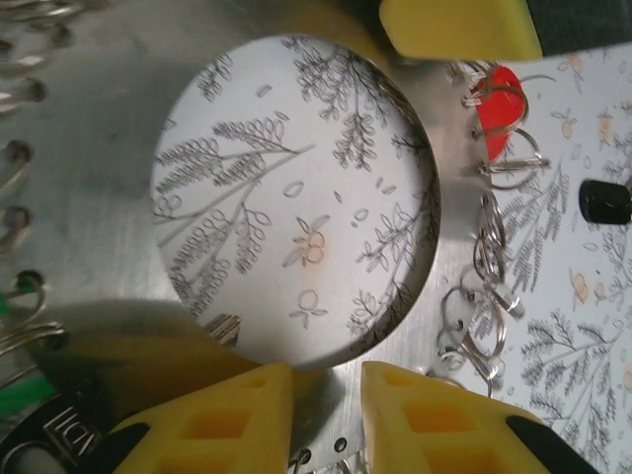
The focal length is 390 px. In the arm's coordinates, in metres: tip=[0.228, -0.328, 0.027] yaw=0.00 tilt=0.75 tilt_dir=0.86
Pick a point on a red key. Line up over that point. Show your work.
Red key: pixel (499, 104)
Where the gripper would land: (303, 368)
Error right in the image ~ 0.087 m
Error up in the image ~ 0.091 m
Image right, in the arm's axes = (cos(yaw), sin(yaw)) = (cos(0.00), sin(0.00)) = (1.000, 0.000)
Image up, in the arm's axes = (-sin(yaw), cos(yaw)) = (0.000, 1.000)
Move = error right * image right + error up * image up = 0.087 * (1.000, 0.000) + 0.091 * (0.000, 1.000) = (0.087, 0.091) m
Target = tip + move = (0.228, -0.328) + (0.087, 0.091) = (0.315, -0.237) m
Length of the move = sqrt(0.087**2 + 0.091**2) = 0.126 m
Lined up before the move (within 0.02 m)? 0.126 >= 0.02, so no
